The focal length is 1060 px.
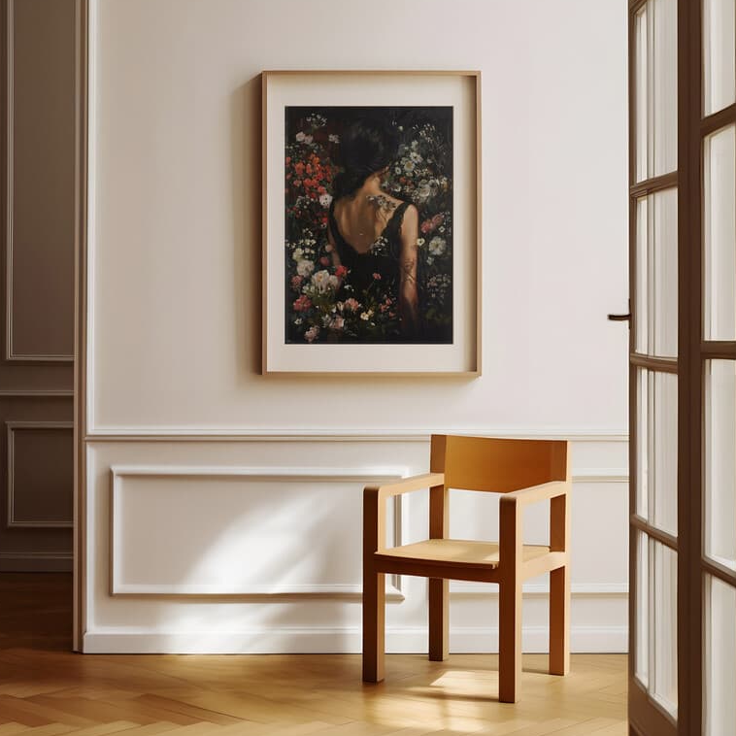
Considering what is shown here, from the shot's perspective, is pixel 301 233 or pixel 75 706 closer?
pixel 75 706

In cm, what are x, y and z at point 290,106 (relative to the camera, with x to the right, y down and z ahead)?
(-26, -89, 360)

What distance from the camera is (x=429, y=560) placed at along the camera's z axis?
3066mm

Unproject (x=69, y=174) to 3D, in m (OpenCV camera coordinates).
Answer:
(-1.45, -0.94, 5.14)

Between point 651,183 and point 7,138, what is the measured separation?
3.76 m

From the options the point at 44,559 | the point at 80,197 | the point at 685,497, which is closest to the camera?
the point at 685,497

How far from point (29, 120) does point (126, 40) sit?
1735mm

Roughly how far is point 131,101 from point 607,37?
1.64 meters

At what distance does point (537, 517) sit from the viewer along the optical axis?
362 centimetres

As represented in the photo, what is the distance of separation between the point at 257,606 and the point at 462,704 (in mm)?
894

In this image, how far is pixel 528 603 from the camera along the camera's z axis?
11.9 ft

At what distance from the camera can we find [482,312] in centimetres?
362

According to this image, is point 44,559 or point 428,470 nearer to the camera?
point 428,470

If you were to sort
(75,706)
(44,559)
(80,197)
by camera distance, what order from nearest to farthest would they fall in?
(75,706)
(80,197)
(44,559)

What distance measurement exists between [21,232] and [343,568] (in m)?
2.57

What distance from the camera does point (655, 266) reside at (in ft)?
7.39

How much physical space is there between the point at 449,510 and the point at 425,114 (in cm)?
135

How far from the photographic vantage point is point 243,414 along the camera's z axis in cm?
363

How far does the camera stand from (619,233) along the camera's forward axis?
11.9ft

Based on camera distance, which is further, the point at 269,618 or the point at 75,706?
the point at 269,618

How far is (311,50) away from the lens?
361 centimetres

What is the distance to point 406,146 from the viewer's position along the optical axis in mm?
3614

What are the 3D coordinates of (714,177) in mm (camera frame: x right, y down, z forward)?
(610, -336, 1861)
